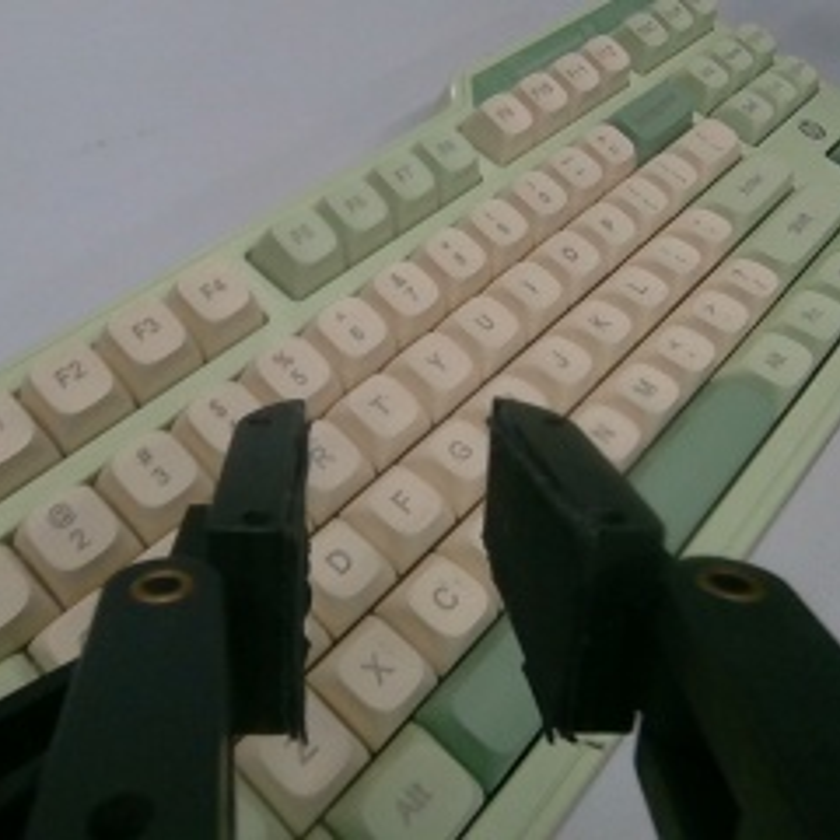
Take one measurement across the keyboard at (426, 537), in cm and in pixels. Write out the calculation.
Real size ~ 14.4 cm
Endpoints: (241, 235), (583, 794)
Size in pixels = sqrt((583 - 241)**2 + (794 - 235)**2) = 655 px
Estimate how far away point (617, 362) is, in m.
0.190
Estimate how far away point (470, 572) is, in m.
0.148
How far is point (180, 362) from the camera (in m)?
0.166
